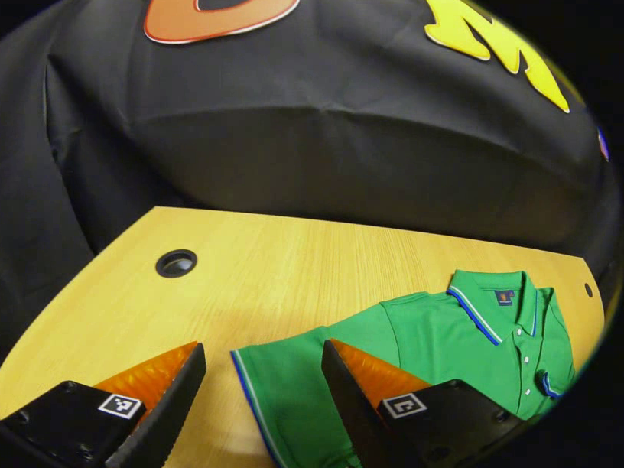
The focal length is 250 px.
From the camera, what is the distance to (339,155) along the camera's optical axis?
0.913 feet

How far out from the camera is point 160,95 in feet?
0.750

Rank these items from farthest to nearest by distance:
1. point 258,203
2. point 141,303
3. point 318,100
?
point 258,203 > point 318,100 > point 141,303

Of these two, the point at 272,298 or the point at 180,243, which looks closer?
the point at 272,298

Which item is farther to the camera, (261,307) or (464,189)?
(464,189)

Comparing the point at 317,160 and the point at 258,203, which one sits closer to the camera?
the point at 317,160

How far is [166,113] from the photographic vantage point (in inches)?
9.62

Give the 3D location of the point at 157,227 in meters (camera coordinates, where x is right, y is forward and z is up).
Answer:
(-0.198, 0.272, 0.012)

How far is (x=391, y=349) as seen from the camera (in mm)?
172

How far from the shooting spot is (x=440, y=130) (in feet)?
0.783

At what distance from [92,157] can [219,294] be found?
38.3 cm

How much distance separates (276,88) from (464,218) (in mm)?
320

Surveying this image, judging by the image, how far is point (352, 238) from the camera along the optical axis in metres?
0.289

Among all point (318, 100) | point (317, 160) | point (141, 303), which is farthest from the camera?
point (317, 160)

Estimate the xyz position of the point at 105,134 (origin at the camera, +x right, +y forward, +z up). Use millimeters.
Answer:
(-322, 258, 194)

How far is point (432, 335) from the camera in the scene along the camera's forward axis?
181mm

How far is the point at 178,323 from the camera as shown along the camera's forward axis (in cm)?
16.1

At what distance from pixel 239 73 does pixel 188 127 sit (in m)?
0.104

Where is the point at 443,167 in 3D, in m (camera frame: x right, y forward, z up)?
(0.171, 0.271, 0.095)

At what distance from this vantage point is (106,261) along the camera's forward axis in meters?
0.202

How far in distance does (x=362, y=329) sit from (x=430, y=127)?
25.6 cm

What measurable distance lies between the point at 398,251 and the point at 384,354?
0.461 ft

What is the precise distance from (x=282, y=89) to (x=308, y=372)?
1.010ft
